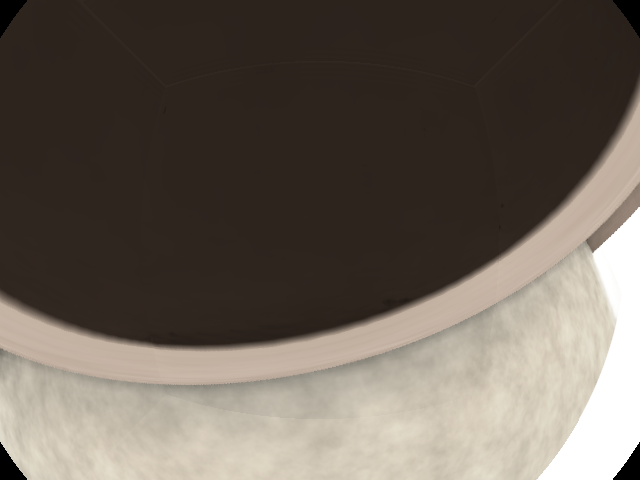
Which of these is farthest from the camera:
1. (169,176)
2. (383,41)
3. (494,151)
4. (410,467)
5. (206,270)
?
(410,467)

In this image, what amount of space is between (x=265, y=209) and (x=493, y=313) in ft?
3.26

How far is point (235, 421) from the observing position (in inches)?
17.51

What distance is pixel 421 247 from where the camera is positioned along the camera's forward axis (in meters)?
0.21

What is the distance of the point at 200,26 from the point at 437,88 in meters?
0.10

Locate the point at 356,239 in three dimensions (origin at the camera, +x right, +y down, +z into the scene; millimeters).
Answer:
(27, 0, 168)

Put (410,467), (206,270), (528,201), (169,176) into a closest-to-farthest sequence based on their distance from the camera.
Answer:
1. (169,176)
2. (206,270)
3. (528,201)
4. (410,467)

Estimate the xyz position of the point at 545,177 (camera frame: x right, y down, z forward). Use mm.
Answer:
(249, -69, 157)

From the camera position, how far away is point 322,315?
0.34 meters

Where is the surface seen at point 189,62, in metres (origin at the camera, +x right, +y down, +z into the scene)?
(-0.042, -0.058, 0.050)

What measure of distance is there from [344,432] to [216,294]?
56.6 centimetres

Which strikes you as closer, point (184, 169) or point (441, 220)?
point (184, 169)

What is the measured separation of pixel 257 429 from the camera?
1.450ft

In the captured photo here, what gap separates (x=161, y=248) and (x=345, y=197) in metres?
0.12

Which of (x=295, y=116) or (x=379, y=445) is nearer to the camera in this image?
(x=295, y=116)

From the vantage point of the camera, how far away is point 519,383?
1.738 feet

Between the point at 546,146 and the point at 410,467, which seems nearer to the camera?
the point at 546,146

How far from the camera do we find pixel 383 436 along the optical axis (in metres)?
0.46

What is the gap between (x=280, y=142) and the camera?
0.287 feet

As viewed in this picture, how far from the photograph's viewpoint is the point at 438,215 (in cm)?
16.7

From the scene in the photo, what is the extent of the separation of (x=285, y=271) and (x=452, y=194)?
0.14 m

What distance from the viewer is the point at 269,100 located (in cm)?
7.1

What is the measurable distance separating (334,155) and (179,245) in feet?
0.35
